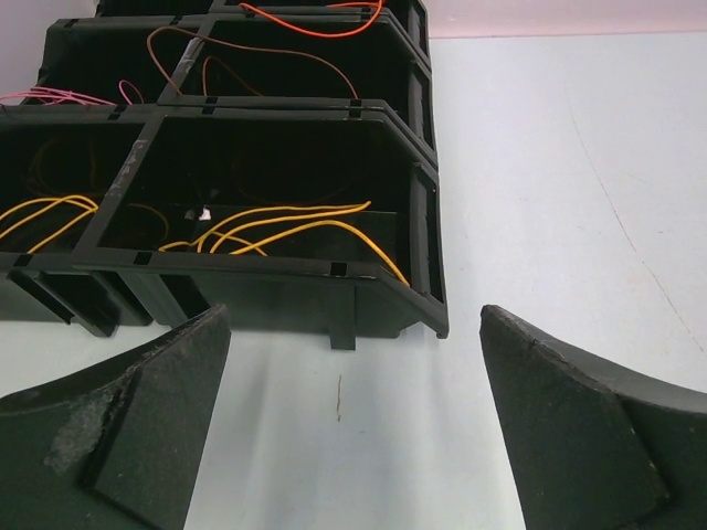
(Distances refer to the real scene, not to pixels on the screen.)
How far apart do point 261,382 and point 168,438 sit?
140mm

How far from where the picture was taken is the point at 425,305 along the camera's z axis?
0.708 ft

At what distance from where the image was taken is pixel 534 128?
36.3 centimetres

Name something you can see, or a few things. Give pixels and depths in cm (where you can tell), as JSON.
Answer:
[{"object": "orange cable", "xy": [252, 48]}, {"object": "thin scratch", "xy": [338, 399], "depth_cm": 23.4}]

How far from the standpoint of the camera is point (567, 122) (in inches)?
14.38

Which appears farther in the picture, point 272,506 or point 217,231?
point 217,231

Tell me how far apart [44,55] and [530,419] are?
0.46 m

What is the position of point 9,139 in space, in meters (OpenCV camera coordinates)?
(-0.228, -0.084, 0.280)

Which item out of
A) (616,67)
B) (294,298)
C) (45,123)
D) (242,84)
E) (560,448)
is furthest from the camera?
(616,67)

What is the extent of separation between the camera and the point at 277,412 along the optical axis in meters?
0.23

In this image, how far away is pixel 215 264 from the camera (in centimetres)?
19.3

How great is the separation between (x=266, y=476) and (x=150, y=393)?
5.52 inches

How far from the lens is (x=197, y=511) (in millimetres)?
205

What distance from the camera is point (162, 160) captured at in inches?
10.07

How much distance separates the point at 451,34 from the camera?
47.0 centimetres

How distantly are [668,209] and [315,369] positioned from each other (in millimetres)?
269

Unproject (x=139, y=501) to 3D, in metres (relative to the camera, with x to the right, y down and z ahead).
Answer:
(-0.046, 0.049, 0.090)

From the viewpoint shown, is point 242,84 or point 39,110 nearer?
point 39,110
